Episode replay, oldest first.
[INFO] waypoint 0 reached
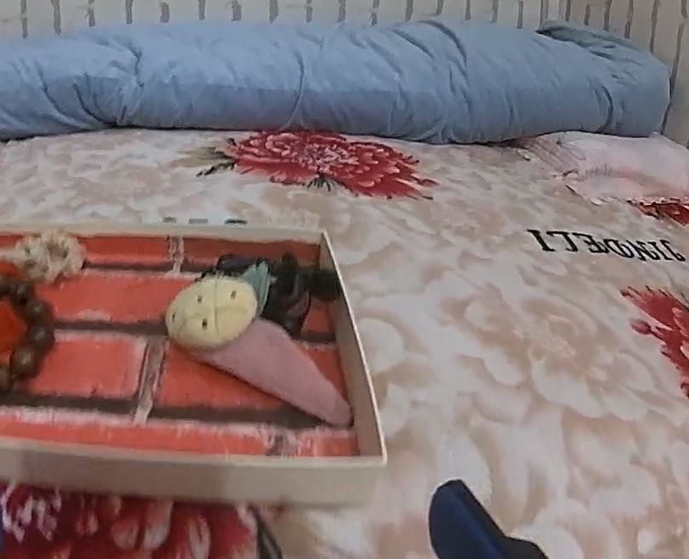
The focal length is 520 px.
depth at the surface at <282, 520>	23.0 cm.
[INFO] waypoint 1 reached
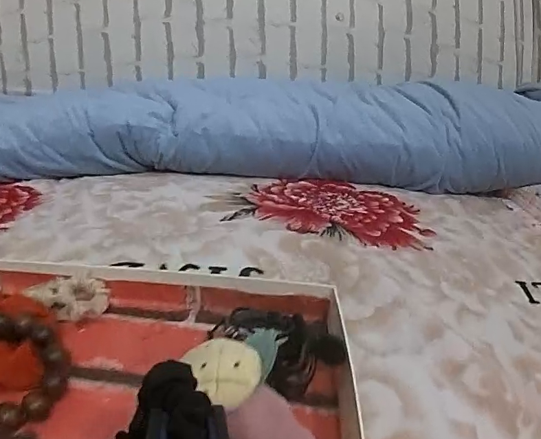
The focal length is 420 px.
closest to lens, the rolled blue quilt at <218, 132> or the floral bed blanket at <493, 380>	The floral bed blanket.
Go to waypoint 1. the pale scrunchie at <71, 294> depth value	31.4 cm.
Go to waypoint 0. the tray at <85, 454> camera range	19.6 cm.
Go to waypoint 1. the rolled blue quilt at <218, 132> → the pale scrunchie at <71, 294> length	45.0 cm.
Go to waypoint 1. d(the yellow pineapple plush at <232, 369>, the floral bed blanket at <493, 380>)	21.6 cm.
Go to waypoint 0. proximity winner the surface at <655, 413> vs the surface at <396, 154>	The surface at <655, 413>.
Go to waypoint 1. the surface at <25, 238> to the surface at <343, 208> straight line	43.8 cm.
